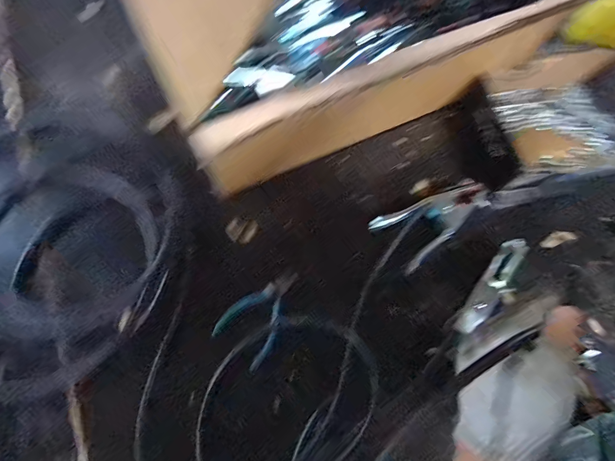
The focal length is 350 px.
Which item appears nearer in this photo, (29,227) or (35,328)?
(35,328)

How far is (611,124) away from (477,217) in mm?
283

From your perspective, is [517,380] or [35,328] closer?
[517,380]

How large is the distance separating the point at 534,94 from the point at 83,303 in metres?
0.703

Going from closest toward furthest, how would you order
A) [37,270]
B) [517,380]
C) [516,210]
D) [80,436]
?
[517,380], [80,436], [37,270], [516,210]

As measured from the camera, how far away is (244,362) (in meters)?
0.419

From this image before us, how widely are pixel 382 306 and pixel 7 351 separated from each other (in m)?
0.448

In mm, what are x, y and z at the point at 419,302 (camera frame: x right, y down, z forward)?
(144, 92, 445)

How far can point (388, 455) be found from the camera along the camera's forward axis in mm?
391

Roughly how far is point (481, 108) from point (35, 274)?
0.638 meters

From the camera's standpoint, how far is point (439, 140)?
0.525 m

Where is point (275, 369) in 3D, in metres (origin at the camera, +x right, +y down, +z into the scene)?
(-0.038, 0.169, 0.421)

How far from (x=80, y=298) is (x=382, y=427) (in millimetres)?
391

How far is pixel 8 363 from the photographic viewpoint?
0.401m

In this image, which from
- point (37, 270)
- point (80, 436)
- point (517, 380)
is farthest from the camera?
point (37, 270)

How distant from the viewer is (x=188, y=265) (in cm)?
45.1

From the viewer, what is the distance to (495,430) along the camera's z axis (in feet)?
0.899

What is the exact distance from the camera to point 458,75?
1.686 ft

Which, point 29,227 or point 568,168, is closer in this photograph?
point 29,227

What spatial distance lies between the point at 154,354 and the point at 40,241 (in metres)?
0.218

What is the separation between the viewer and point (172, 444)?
0.366 metres

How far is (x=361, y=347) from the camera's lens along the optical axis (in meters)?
0.433

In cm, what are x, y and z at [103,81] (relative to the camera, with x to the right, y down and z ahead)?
(-30.9, -22.6, 52.6)
